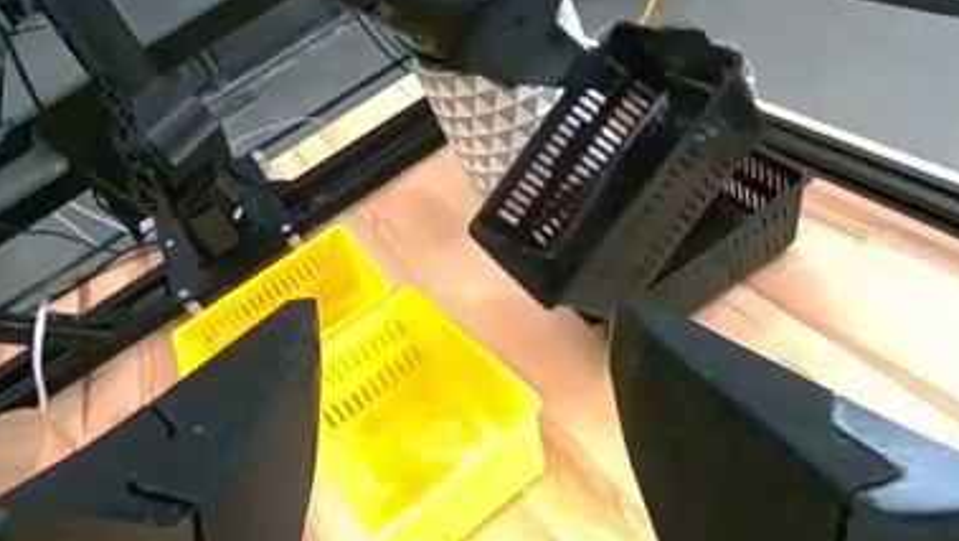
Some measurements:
**how far to the yellow basket @ column 445, row 420 from the fingertips
A: 0.145 metres
B: 0.206 metres
C: 0.417 metres
D: 0.293 metres**
C

**Does the black basket @ column 744, row 234 lie closer than 0.19 metres to the tips of the claw?
A: No
B: Yes**
A

